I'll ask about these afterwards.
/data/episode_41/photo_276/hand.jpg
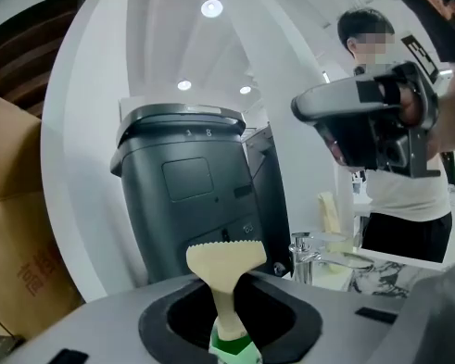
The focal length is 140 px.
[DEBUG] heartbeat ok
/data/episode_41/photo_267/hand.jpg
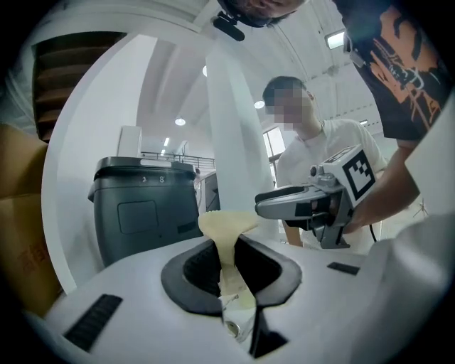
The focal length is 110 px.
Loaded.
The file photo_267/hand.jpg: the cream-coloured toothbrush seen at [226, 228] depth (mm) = 88
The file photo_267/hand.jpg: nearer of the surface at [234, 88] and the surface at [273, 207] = surface at [273, 207]
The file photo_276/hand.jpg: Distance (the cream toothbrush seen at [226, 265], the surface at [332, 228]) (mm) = 390
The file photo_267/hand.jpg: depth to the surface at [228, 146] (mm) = 506
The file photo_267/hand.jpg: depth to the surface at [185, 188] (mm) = 532
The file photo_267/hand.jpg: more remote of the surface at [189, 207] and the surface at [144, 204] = surface at [189, 207]
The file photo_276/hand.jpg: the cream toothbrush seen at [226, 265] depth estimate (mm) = 82
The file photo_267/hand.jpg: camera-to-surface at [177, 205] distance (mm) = 473
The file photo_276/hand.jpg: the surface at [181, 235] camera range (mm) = 386
